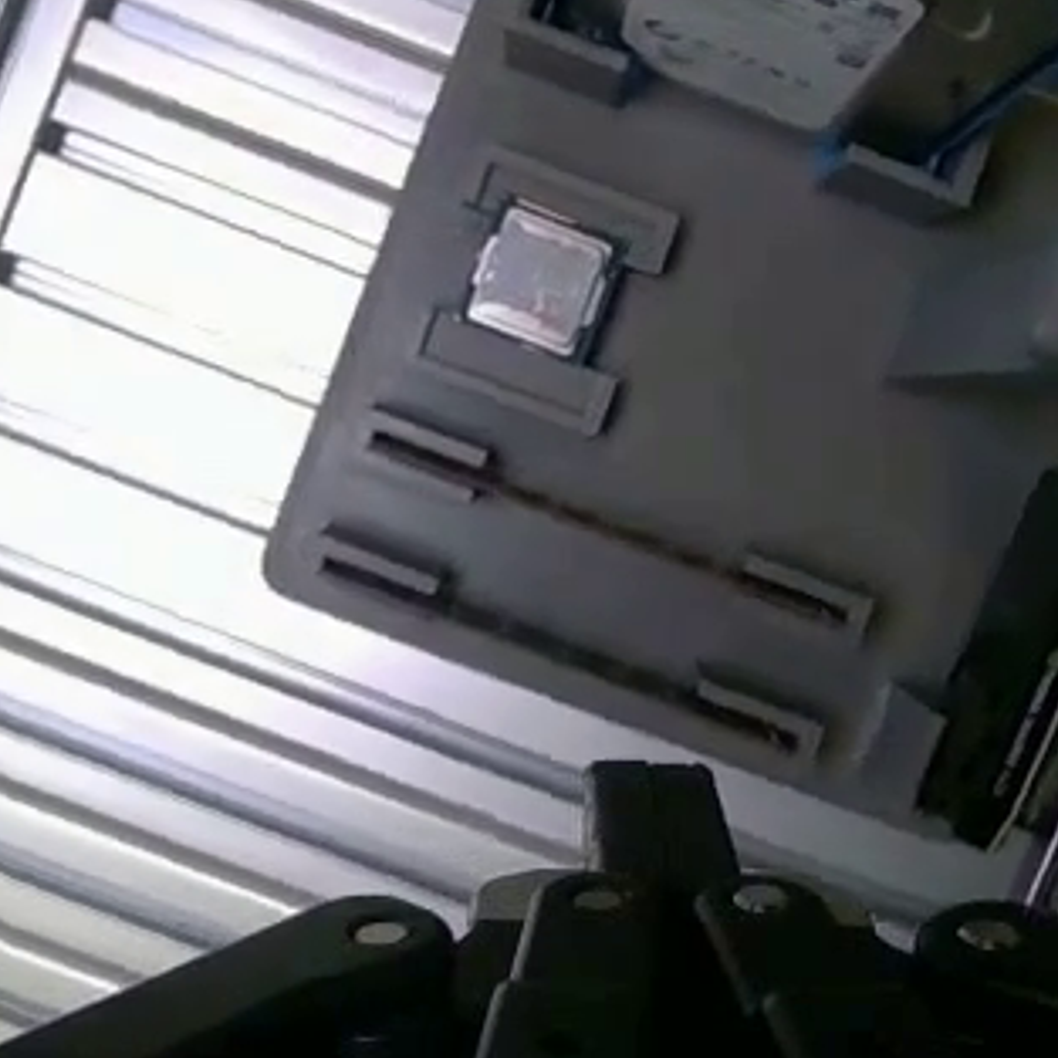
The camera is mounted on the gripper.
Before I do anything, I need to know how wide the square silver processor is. about 3.3 centimetres
